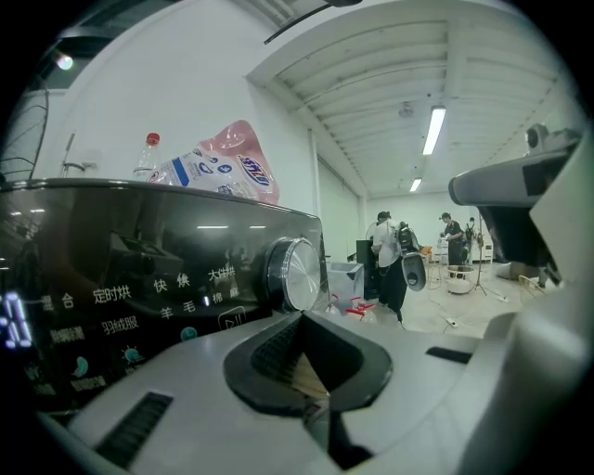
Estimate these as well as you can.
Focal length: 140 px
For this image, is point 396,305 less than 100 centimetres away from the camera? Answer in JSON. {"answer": false}
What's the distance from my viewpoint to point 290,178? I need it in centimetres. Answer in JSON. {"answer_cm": 136}
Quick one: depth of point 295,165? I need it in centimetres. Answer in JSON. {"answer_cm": 145}
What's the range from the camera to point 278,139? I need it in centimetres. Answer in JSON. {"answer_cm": 122}
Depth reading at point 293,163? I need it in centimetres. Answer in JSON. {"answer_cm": 142}
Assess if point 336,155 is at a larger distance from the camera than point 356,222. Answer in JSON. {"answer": false}
